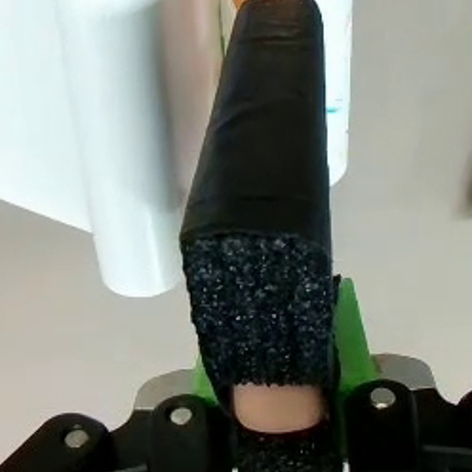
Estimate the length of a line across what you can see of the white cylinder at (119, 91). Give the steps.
Physical size: about 2.2 cm
Endpoints: (72, 98), (164, 86)
Size in the image = sqrt((164 - 72)^2 + (98 - 86)^2) = 93 px
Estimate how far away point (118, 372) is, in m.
0.318
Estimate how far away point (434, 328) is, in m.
0.422
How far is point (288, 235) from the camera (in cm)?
8.8
